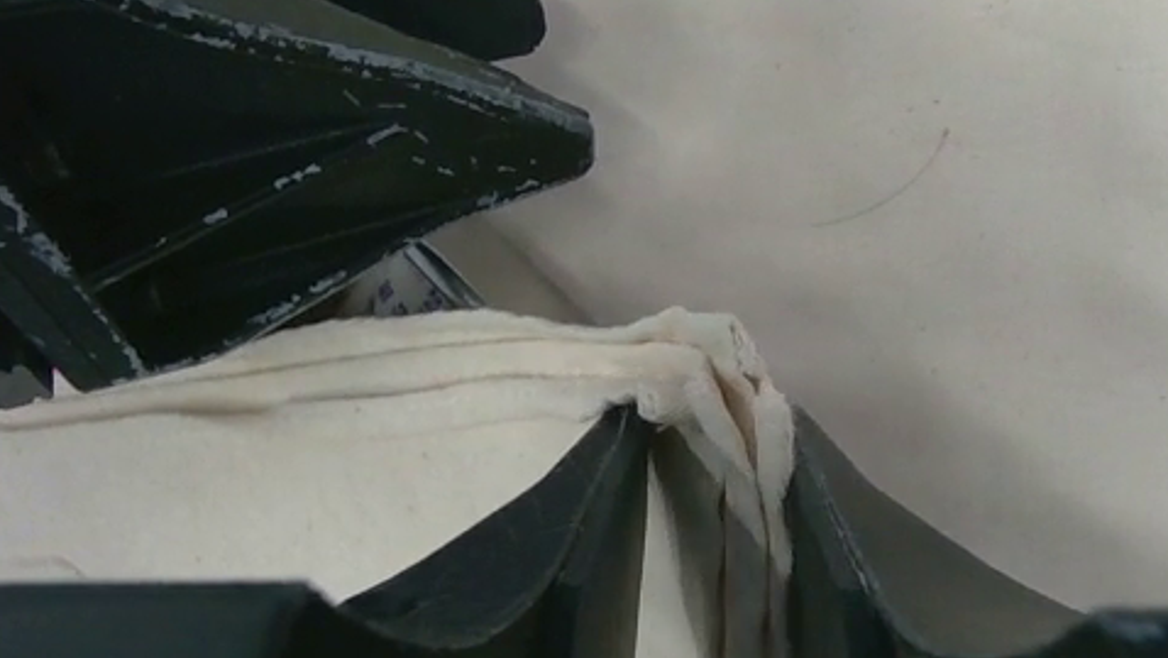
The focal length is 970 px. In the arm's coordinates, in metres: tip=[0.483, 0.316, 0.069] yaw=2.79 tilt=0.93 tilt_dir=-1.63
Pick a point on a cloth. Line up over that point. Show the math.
Cloth: at (340, 382)
Spot straight below the gripper: (707, 427)
Error right in the image ≈ -0.069 m
Error up in the image ≈ 0.006 m
Image right, in the arm's axes = (cos(yaw), sin(yaw)) = (cos(2.79), sin(2.79)) = (-0.939, 0.344)
Image up, in the arm's axes = (-sin(yaw), cos(yaw)) = (-0.344, -0.939)
Move = error right × image right + error up × image up = -0.069 × (-0.939, 0.344) + 0.006 × (-0.344, -0.939) = (0.063, -0.029) m
Target = tip + move = (0.483, 0.316) + (0.063, -0.029) = (0.546, 0.287) m
Distance to move = √(0.063² + (-0.029)²) = 0.069 m
Already lined up (within 0.02 m)? 0.069 ≥ 0.02, so no
